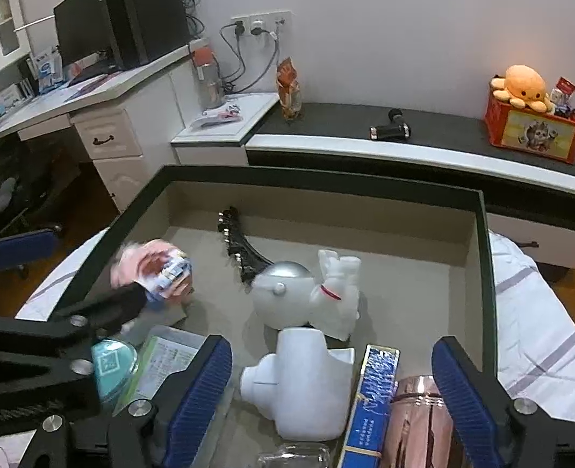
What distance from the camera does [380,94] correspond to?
44.50 inches

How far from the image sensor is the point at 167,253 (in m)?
0.21

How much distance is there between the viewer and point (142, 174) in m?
1.08

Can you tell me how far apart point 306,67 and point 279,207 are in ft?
3.51

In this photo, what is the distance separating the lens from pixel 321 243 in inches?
10.45

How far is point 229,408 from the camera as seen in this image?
18.1 centimetres

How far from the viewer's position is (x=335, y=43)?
1049mm

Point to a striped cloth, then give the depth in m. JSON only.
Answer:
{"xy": [540, 334], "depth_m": 0.172}

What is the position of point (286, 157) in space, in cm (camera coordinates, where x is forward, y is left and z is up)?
(103.3, 0.7, 24.0)

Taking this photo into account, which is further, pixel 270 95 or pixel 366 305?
pixel 270 95

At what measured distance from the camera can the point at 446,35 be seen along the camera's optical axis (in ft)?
2.90

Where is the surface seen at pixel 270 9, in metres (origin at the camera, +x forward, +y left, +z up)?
(1.029, 0.092, 0.833)

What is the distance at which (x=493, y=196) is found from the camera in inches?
33.73

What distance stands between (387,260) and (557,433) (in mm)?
197

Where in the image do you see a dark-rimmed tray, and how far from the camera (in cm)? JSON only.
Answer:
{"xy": [478, 264], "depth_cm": 18.6}

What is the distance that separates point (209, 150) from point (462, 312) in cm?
104.0

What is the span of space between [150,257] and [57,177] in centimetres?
234.7

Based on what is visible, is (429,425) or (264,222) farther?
(264,222)
